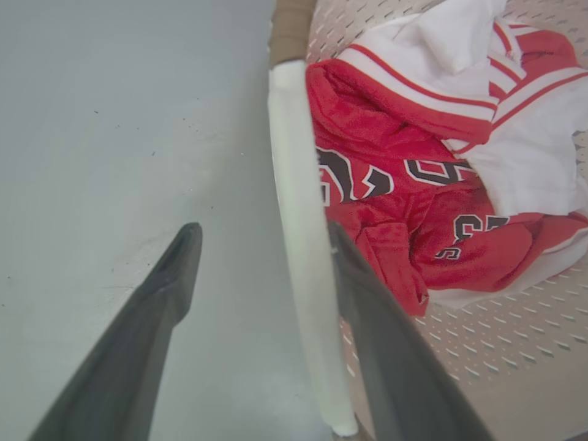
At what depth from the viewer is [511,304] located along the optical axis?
242 mm

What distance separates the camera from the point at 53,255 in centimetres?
24.1

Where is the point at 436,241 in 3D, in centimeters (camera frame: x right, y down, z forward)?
(10.8, 1.6, 23.7)

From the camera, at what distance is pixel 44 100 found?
8.30 inches

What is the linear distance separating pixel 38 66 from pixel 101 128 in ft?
0.212

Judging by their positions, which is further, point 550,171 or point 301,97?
point 550,171

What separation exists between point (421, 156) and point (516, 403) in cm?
16.1

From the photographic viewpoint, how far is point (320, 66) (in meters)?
0.201

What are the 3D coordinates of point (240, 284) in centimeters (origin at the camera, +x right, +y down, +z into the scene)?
(-4.9, 5.9, 27.5)

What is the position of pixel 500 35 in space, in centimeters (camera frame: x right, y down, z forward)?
(14.2, -12.7, 20.6)

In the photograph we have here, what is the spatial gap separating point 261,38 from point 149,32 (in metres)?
0.085

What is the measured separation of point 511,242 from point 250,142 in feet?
0.699

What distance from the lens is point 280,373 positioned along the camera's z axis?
0.307m

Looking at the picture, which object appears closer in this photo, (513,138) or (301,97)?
(301,97)

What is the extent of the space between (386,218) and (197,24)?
20.8cm

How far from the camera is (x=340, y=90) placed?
20.8cm

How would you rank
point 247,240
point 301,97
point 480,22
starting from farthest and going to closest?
point 247,240
point 480,22
point 301,97

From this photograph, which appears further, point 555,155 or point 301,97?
point 555,155

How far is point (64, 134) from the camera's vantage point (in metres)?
0.219

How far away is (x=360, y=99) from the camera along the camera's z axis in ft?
0.691

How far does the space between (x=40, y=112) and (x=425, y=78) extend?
0.287 meters

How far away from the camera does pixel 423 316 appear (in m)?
0.238

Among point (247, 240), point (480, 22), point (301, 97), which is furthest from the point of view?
point (247, 240)
